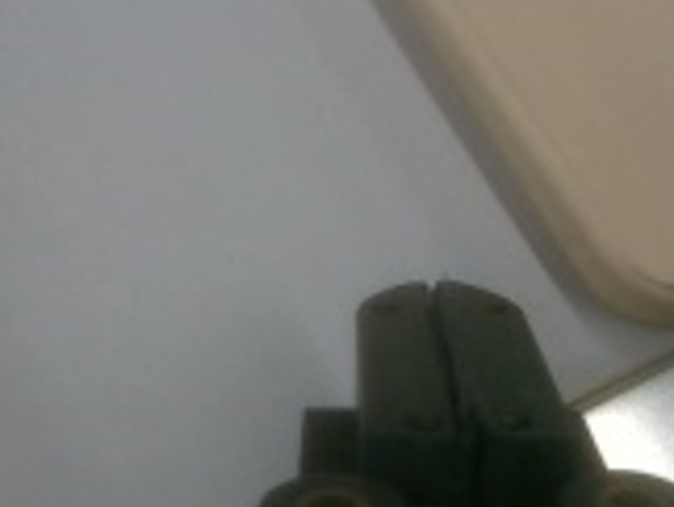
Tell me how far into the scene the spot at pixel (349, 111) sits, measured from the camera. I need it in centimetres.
It's about 15.5 cm away.
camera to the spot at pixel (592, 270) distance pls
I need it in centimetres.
I'd say 14.2 cm.
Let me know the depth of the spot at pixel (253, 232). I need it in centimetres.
Somewhere near 14.6 cm.
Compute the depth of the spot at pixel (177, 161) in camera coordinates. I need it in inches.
It's 5.9 in away.
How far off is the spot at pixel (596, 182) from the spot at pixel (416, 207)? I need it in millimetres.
Just about 31 mm.
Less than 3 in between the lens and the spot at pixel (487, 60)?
no
